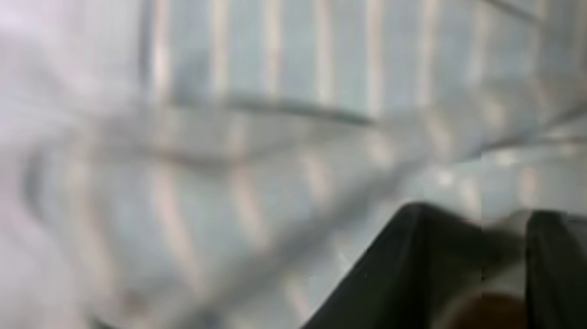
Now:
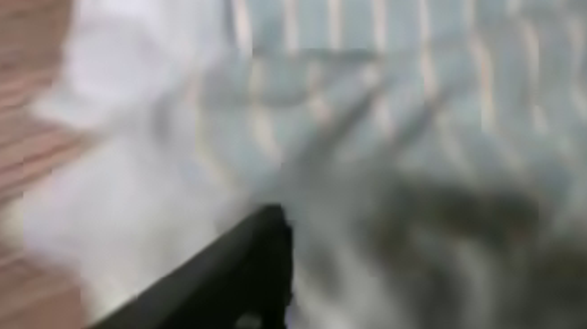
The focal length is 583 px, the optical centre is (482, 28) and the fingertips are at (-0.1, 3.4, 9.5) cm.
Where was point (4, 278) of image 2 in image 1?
out of view
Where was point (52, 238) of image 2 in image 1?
out of view
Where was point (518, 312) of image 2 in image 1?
out of view
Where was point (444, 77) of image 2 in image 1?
[398, 155]
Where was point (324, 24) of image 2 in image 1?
[259, 70]
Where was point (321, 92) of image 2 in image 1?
[245, 157]
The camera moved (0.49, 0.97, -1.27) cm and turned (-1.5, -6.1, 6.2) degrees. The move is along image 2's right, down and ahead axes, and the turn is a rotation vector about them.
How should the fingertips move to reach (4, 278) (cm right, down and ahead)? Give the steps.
In image 1: out of view, so can't triangulate
Depth by eye ≈ 11.8 cm
Right of the camera = (x - centre x) · depth / focal length = (4 - 482) · 11.8 / 583 = -9.7 cm
Down from the camera = (y - centre y) · depth / focal length = (278 - 28) · 11.8 / 583 = 5.1 cm
Offset = (right, down, depth) - fingertips = (-9.7, 5.1, 11.8) - (-0.1, 3.4, 9.5) = (-9.6, 1.7, 2.3) cm
If I closed now, would that point be between the fingertips? no
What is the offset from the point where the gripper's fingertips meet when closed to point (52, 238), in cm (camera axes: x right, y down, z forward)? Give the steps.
In image 1: out of view, so can't triangulate
Depth by eye ≈ 11.9 cm
Right of the camera ≈ -8.9 cm
Down from the camera ≈ 4.4 cm
Offset = (right, down, depth) - fingertips = (-8.9, 4.4, 11.9) - (-0.1, 3.4, 9.5) = (-8.8, 1.0, 2.4) cm
If I closed now, would that point be between the fingertips? no
